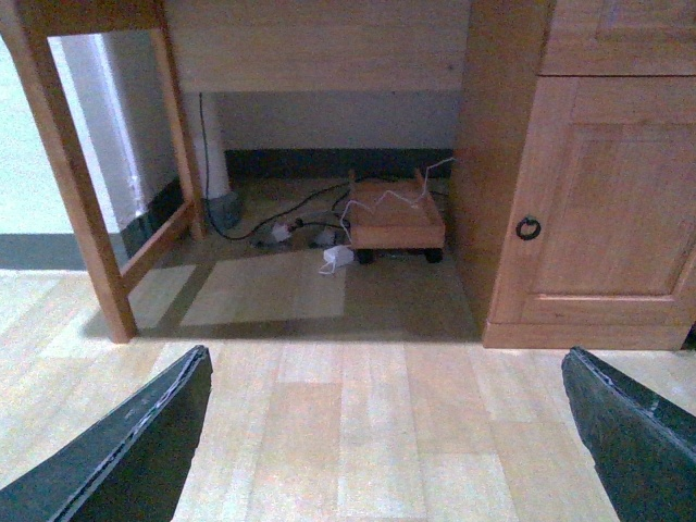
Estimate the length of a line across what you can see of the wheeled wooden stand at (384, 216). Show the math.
Real size ≈ 25.4 cm
Edges: (349, 217), (439, 216)
Apparent size = √((439 - 349)² + (217 - 216)²) = 90 px
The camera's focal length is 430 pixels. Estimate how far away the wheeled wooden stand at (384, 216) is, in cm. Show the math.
Distance = focal length · real size / apparent size = 430 · 25.4 / 90 = 121.4 cm
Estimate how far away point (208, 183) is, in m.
1.300
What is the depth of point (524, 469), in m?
0.659
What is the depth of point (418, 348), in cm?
89.4
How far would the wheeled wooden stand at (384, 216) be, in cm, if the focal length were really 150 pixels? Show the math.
Distance = focal length · real size / apparent size = 150 · 25.4 / 90 = 42.3 cm
